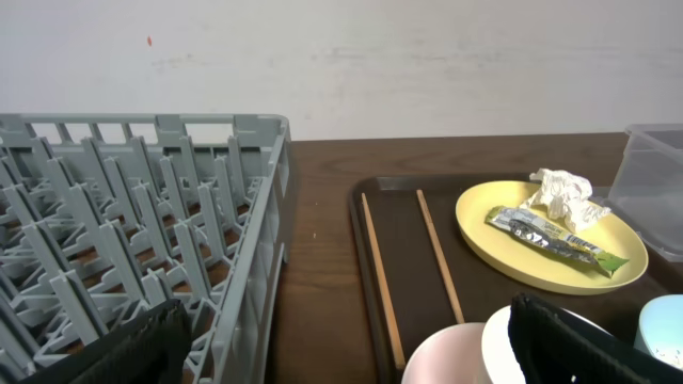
Relative to the gripper, the thin wooden chopstick at pixel (395, 337) is on the right.
Measured at the fingertips, my distance to the grey dish rack at pixel (89, 224) is 31.5 cm.
Along the gripper's pointing direction, the round yellow plate at pixel (529, 265) lies ahead of the fingertips by 20.8 cm.
The approach depth from the fingertips to the thin wooden chopstick at pixel (395, 337) is about 12.3 cm.
From the hand camera's perspective, the thin wooden chopstick at pixel (395, 337) is offset from the gripper centerline by 15.0 cm down.
The round yellow plate at pixel (529, 265) is positioned to the gripper's right.
